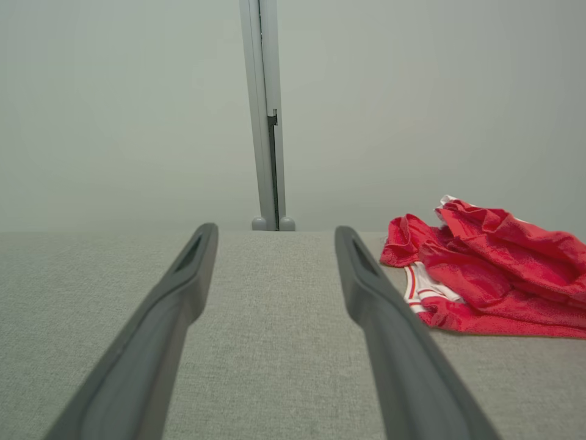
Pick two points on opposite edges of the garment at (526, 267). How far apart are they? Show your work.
Physical size ≈ 9.7 cm
Edges: (509, 335), (537, 227)
Size in the image = √((537 − 509)² + (335 − 227)²) = 112 px
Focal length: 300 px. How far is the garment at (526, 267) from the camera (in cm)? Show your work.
Depth = focal length × physical size ÷ size in the image = 300 × 9.7 ÷ 112 = 26.0 cm
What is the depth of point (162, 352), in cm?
6.4
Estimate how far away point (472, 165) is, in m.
0.617
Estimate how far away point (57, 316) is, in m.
0.292
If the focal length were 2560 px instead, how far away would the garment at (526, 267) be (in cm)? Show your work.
Depth = focal length × physical size ÷ size in the image = 2560 × 9.7 ÷ 112 = 221.7 cm
